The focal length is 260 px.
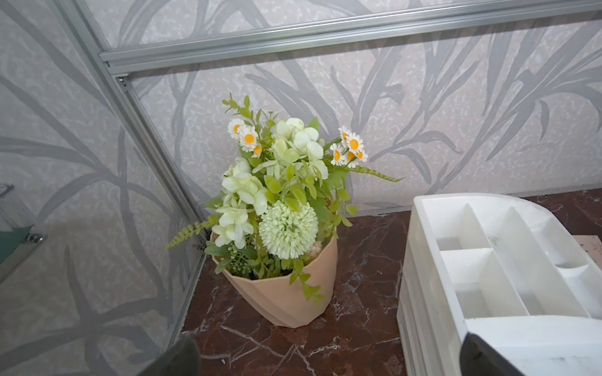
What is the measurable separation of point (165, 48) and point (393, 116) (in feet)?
1.38

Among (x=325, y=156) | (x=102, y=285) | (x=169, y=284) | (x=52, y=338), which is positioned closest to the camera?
(x=325, y=156)

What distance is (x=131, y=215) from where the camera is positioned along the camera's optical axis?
20.71 inches

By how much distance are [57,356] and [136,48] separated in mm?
430

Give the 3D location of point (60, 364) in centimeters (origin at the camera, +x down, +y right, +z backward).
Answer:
(22.2, -31.7, -37.5)

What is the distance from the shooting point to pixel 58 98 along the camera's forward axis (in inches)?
16.64

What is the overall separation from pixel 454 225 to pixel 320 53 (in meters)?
0.35

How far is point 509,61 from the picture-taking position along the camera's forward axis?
1.510 ft

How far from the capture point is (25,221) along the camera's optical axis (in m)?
0.36

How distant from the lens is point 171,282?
60.8cm

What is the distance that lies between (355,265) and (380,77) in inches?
14.07

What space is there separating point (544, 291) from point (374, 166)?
16.07 inches

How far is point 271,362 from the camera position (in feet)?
1.43

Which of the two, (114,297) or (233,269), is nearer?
(233,269)

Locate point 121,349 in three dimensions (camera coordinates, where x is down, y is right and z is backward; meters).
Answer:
(0.257, -0.299, -0.464)

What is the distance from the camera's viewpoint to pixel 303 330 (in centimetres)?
46.4

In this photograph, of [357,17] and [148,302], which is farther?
[148,302]

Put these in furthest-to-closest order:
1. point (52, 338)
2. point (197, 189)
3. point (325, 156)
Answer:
point (197, 189), point (52, 338), point (325, 156)

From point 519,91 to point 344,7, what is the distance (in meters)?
0.38

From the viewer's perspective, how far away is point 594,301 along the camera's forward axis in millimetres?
203

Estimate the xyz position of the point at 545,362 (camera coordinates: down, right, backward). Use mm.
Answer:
(138, 206, -192)

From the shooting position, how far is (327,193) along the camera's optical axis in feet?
1.13

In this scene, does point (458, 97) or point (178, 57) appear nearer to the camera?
point (178, 57)
